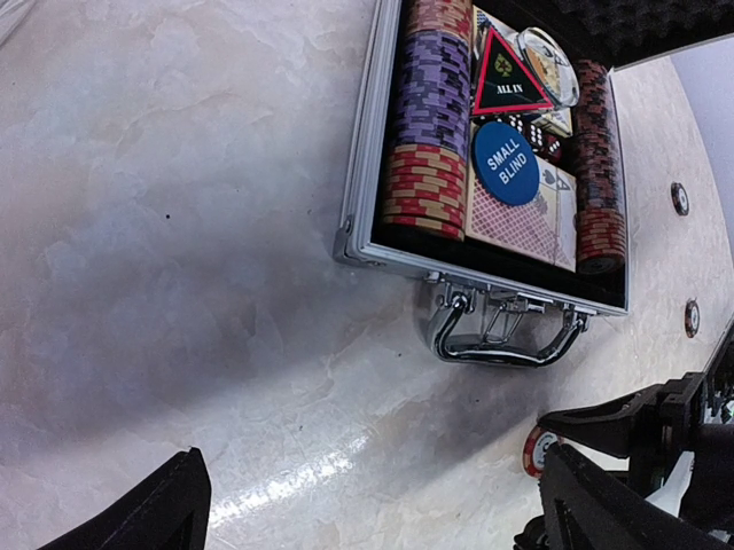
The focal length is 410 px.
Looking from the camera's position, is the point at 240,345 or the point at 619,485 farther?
the point at 240,345

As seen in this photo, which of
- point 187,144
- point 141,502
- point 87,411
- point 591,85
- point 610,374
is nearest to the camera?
point 141,502

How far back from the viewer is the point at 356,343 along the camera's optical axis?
188mm

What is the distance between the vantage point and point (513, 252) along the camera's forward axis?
0.204m

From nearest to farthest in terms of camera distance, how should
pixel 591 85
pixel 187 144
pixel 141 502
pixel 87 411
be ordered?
pixel 141 502 → pixel 87 411 → pixel 187 144 → pixel 591 85

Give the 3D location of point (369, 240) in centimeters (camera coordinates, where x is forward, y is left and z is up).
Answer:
(15.9, -0.1, 1.4)

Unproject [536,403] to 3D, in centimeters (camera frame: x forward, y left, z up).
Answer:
(23.7, -10.8, -8.3)

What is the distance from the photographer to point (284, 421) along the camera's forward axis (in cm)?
17.0

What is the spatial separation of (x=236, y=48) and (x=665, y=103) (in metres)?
0.540

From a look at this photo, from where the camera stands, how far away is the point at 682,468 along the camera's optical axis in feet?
0.418

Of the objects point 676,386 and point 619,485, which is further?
point 676,386

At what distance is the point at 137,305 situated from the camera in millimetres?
148

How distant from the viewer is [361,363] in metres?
0.189

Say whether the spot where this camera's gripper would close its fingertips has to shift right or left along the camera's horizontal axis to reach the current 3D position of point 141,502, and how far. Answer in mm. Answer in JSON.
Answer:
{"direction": "left", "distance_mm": 48}

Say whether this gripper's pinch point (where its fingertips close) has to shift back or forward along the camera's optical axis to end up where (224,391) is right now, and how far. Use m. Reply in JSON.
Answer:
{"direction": "forward", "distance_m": 0.066}

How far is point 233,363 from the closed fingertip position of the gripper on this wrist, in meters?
0.091

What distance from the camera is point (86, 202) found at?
141mm

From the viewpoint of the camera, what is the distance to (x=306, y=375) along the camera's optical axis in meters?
0.177

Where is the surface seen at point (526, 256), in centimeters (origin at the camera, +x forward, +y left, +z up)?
(20.9, -8.6, 1.1)

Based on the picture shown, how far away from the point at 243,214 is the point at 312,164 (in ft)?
0.137

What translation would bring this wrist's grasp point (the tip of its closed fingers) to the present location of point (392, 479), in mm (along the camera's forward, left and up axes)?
(95, -11, -53)

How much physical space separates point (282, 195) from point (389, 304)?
7.3 centimetres

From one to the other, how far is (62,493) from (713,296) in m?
0.689

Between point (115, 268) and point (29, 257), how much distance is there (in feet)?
0.136

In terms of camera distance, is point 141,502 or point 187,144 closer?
point 141,502

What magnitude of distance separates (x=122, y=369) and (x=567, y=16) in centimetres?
35.5

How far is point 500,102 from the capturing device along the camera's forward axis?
20.0 cm
